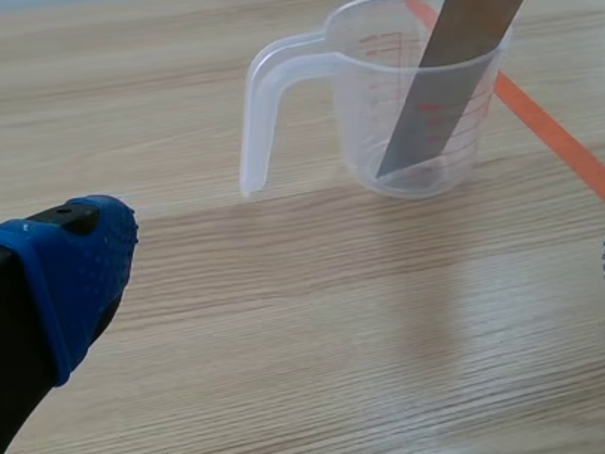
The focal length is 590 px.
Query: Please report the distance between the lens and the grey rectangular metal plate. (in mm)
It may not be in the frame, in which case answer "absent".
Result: Roughly 263 millimeters
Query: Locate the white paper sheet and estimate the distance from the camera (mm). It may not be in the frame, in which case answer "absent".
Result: absent
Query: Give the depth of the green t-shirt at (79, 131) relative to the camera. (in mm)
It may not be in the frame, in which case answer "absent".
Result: absent
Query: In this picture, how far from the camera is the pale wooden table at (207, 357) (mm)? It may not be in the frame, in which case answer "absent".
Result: Roughly 255 millimeters
